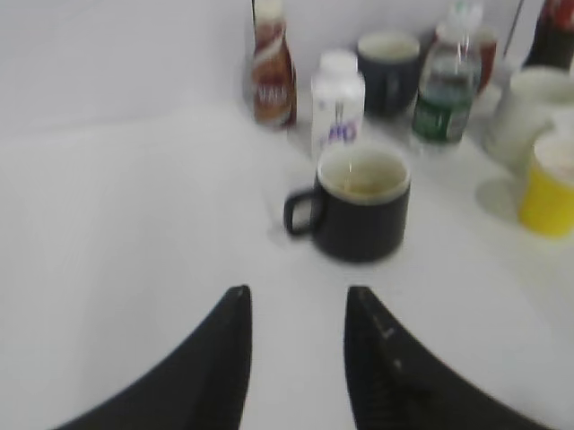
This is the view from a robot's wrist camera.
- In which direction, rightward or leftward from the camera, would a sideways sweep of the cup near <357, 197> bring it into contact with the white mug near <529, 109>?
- Rightward
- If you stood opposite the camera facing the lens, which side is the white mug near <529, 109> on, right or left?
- Left
